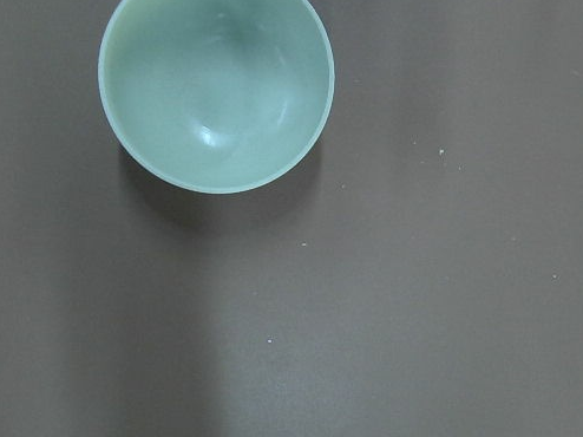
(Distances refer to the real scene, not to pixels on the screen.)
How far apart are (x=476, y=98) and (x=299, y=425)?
262mm

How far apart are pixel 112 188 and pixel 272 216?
0.358 feet

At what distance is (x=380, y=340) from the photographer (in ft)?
1.26

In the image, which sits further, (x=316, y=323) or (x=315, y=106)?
(x=316, y=323)

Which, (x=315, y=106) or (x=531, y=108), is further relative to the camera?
(x=531, y=108)

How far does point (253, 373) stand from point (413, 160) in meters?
0.19

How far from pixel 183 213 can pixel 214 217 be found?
0.02 m

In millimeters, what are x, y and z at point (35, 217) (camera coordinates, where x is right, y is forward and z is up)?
(-172, 376, 0)

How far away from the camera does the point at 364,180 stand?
0.38 m

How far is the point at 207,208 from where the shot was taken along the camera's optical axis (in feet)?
1.24

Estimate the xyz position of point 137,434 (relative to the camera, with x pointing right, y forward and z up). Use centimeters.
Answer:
(-10.7, 38.3, -15.0)

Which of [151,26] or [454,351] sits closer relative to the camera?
[151,26]

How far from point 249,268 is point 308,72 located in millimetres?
137

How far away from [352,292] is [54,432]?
22.7 centimetres

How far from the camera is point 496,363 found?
1.268 feet

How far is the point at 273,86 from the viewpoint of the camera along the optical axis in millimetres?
369

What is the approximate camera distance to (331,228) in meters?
0.38

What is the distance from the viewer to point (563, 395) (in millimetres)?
388

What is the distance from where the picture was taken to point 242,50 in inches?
14.52

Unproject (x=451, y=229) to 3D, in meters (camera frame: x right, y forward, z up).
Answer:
(0.113, 0.381, -0.008)

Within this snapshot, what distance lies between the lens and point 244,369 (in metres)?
0.38
